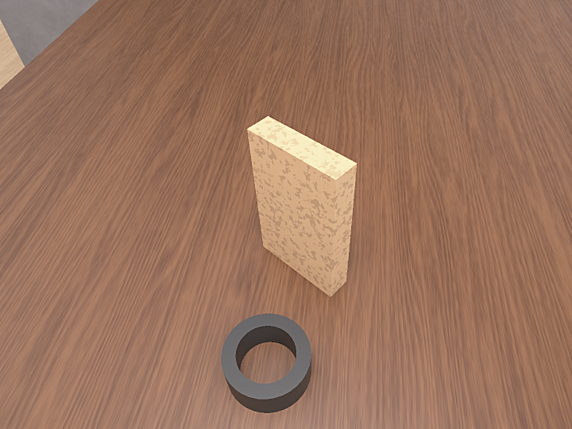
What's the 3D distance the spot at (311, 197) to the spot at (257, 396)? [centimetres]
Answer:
10.2 cm.
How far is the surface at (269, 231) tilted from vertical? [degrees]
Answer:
0 degrees.
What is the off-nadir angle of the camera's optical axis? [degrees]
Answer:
44 degrees.
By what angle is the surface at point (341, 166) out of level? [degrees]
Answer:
1 degree.
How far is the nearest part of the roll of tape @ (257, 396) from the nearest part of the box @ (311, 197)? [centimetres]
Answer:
3.5 cm.
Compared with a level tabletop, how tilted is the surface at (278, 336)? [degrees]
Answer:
90 degrees.
